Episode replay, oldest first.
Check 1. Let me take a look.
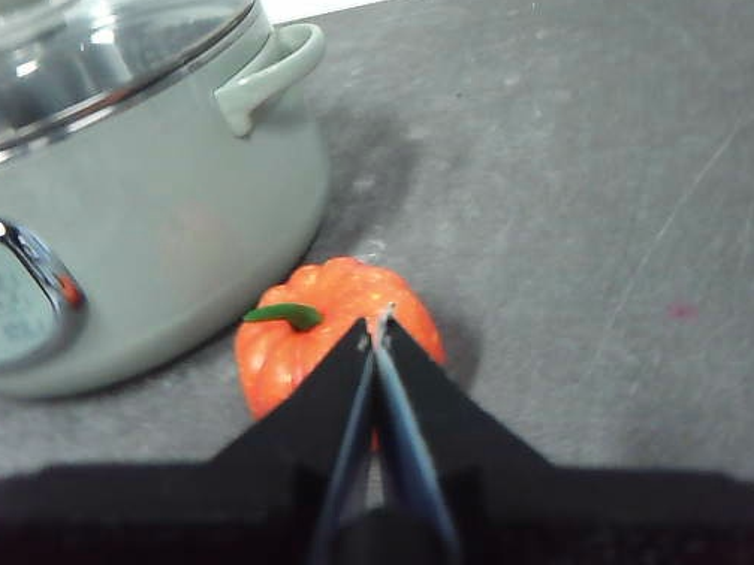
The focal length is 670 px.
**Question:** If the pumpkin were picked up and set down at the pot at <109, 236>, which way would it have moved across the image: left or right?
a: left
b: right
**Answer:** a

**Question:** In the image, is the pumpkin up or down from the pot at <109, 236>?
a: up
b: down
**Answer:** b

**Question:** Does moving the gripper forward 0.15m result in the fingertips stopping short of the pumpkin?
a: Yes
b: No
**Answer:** b

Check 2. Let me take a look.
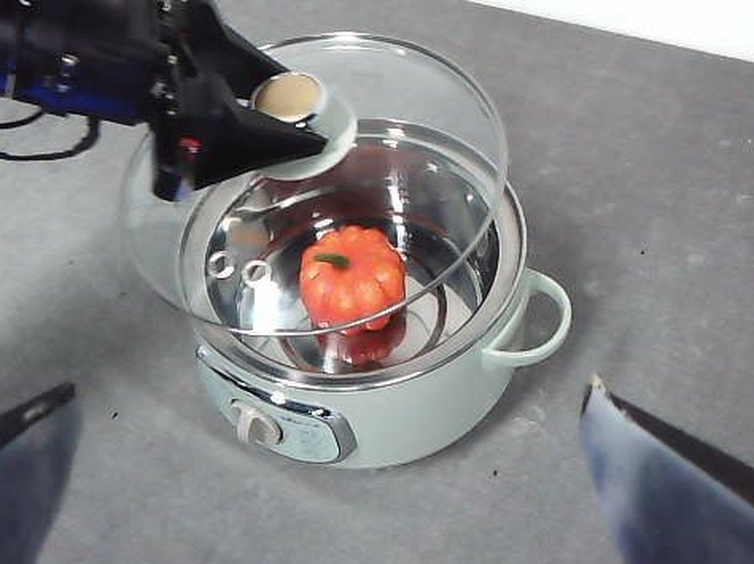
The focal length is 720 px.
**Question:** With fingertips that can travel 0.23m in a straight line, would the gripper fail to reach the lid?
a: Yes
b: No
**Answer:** a

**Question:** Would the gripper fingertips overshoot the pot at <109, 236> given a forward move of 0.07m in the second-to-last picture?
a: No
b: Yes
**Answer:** a

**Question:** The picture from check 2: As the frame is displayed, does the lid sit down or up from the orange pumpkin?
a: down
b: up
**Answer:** b

